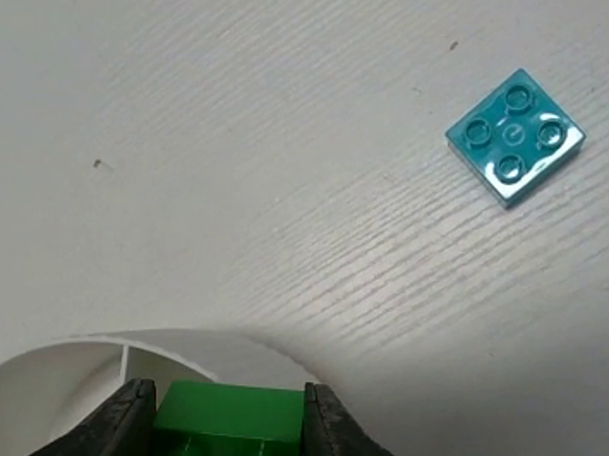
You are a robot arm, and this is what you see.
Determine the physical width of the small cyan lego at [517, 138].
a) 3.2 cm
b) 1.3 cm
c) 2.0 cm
a) 3.2 cm
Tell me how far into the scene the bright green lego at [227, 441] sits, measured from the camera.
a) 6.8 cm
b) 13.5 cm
b) 13.5 cm
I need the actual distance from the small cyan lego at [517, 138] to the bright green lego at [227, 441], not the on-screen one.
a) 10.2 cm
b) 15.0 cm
b) 15.0 cm
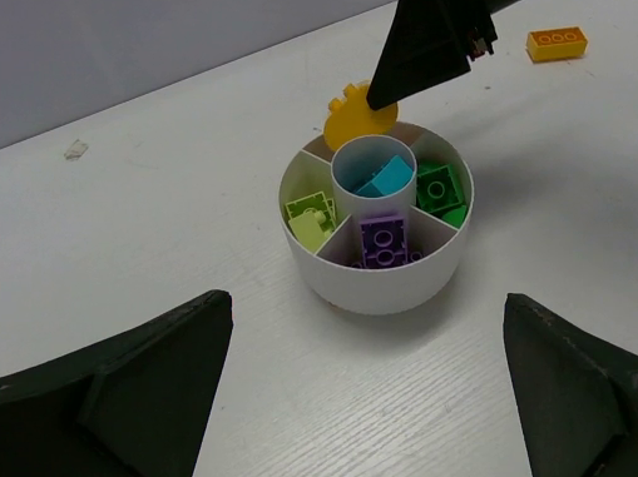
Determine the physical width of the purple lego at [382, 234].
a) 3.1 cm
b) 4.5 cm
a) 3.1 cm
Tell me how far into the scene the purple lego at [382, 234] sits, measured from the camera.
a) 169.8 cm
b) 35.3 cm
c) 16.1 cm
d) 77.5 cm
b) 35.3 cm
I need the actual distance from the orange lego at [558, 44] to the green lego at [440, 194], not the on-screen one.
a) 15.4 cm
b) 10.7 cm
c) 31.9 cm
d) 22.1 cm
c) 31.9 cm
